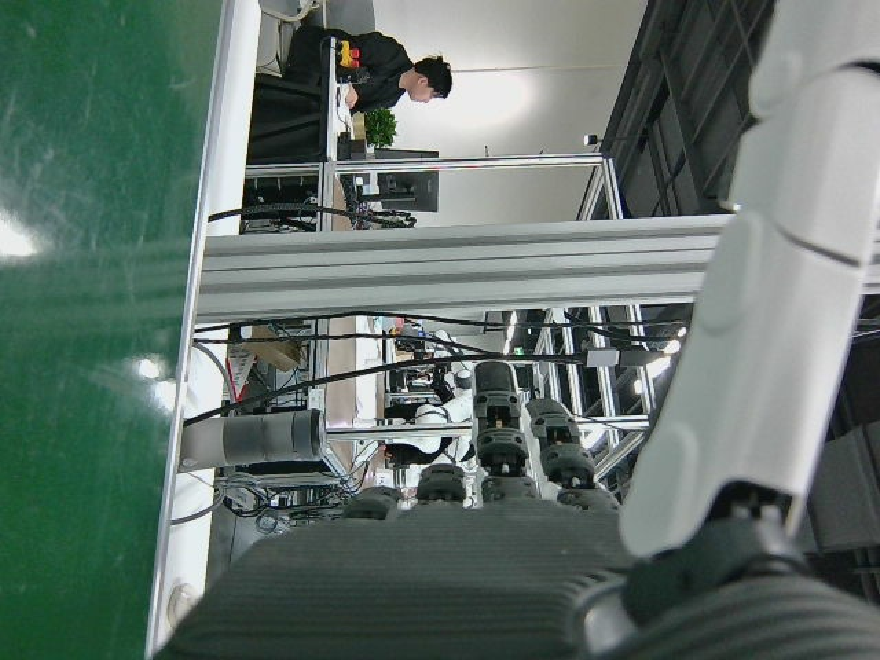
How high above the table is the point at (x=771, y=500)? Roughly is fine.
6 inches.
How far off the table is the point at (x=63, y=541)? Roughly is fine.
0 inches.
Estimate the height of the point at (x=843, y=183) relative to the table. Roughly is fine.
6 inches.
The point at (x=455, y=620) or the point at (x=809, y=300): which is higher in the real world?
The point at (x=809, y=300).
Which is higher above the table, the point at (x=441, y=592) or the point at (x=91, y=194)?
The point at (x=441, y=592).
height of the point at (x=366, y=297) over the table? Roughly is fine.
3 inches.
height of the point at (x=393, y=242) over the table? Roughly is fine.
4 inches.
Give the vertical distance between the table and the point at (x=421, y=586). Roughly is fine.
4 inches.
